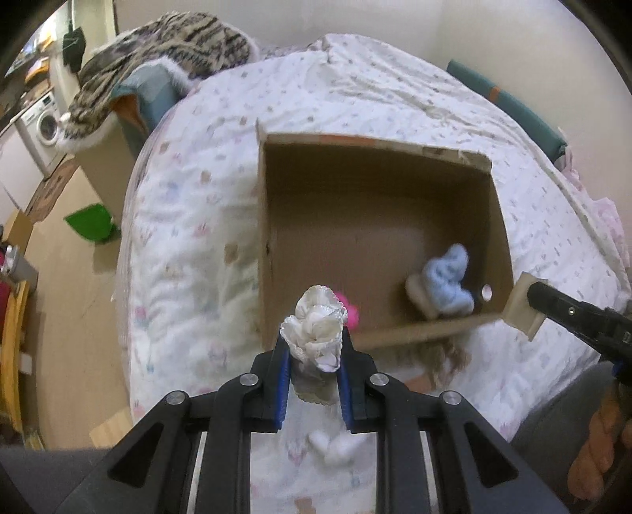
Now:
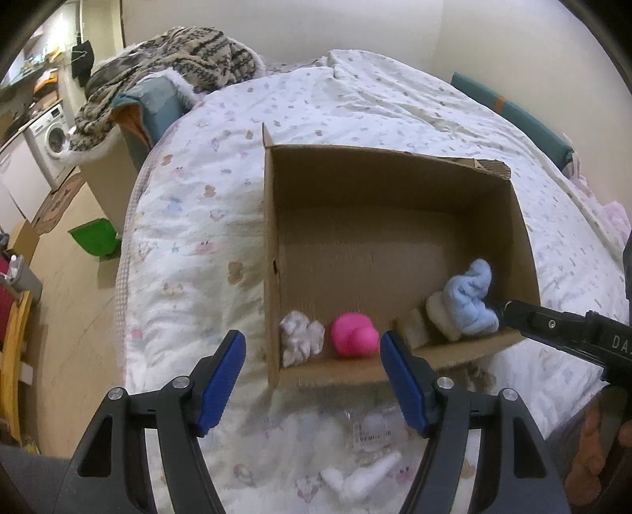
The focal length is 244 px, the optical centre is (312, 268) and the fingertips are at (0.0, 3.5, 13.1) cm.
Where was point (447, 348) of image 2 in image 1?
[424, 325]
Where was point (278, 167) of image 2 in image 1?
[270, 158]
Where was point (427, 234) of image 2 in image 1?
[410, 218]
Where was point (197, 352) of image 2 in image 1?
[197, 327]
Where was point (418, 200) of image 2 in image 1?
[402, 187]
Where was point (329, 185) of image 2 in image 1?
[318, 173]
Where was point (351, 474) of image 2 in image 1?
[335, 437]
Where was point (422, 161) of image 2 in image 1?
[406, 154]
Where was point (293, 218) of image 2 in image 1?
[284, 203]
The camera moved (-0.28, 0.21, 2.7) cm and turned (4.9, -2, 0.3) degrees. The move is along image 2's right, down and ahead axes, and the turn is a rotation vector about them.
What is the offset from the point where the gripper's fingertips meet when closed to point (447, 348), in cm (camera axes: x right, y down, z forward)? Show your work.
Match in image 1: (424, 325)
Lens distortion: too large to triangulate
Depth by eye ≈ 21.0 cm
Right of the camera ≈ 13.7 cm
Down from the camera ≈ 8.1 cm
Offset = (right, down, depth) − fingertips = (13.7, 8.1, 21.0) − (0.0, 3.5, 13.1) = (13.7, 4.6, 7.9) cm
Between the fingers? no
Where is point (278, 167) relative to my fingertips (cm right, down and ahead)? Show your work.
Match in image 1: (270, 158)
Lens distortion: too large to triangulate
Depth by eye ≈ 20.4 cm
Right of the camera ≈ -3.1 cm
Down from the camera ≈ -9.1 cm
Offset = (right, down, depth) − fingertips = (-3.1, -9.1, 20.4) − (0.0, 3.5, 13.1) = (-3.1, -12.6, 7.3) cm
Between the fingers? no
